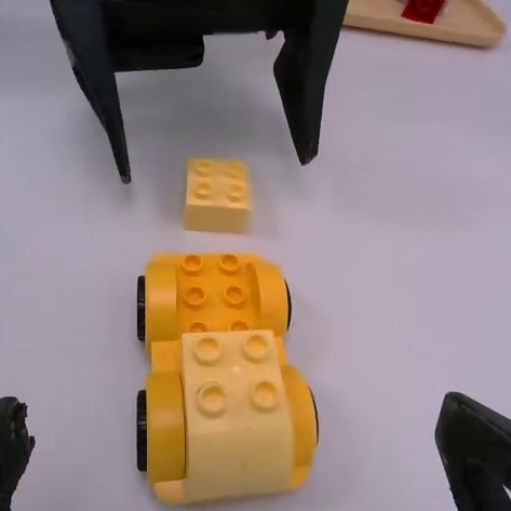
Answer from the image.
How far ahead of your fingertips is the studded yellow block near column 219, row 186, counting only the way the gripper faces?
14.1 centimeters
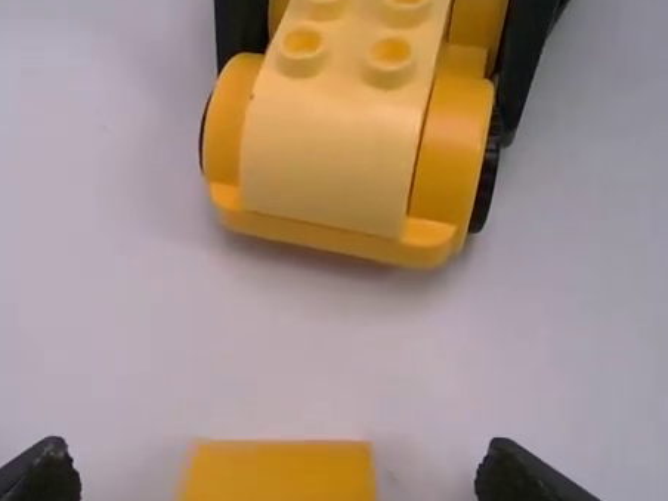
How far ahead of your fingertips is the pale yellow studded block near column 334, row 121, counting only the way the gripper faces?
3.7 centimeters
